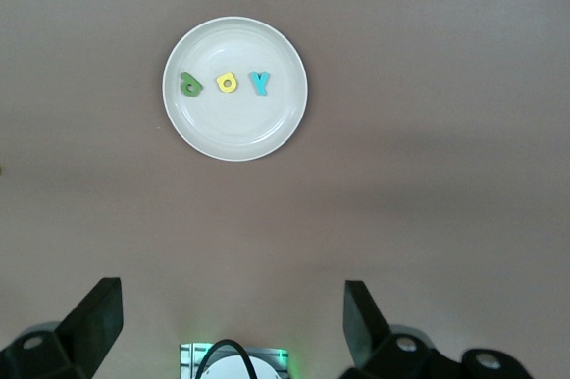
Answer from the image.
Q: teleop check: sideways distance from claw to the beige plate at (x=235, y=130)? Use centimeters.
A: left by 2.3 centimetres
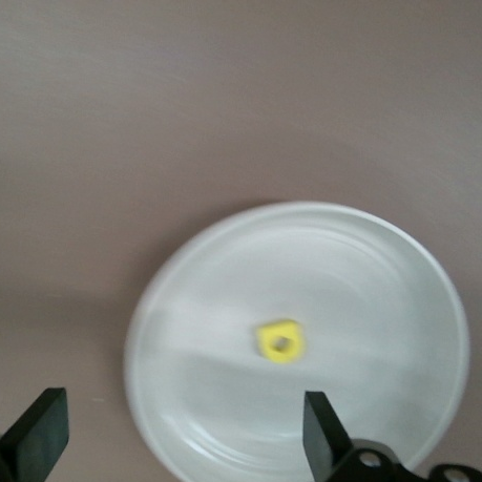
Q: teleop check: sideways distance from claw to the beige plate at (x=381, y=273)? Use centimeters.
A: right by 11.0 centimetres
